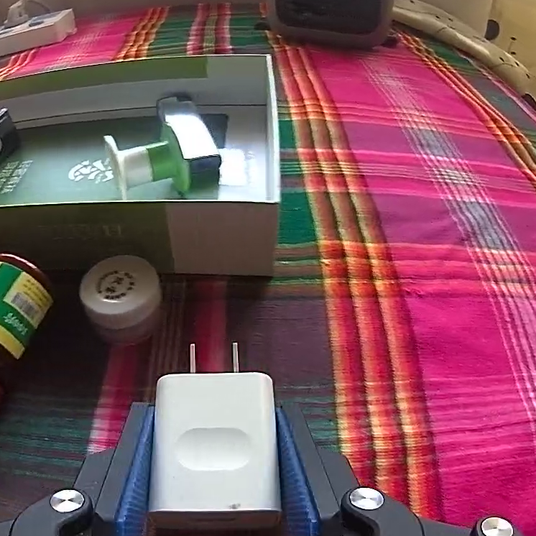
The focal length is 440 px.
**Question:** Which of the two gets the larger horizontal pixel coordinate, the white plug located at (215, 424) or the round white lid located at (119, 291)?
**Answer:** the white plug

**Question:** Looking from the camera, should the label 'the round white lid located at (119, 291) is on the left of the white plug located at (215, 424)' be rejected?
**Answer:** no

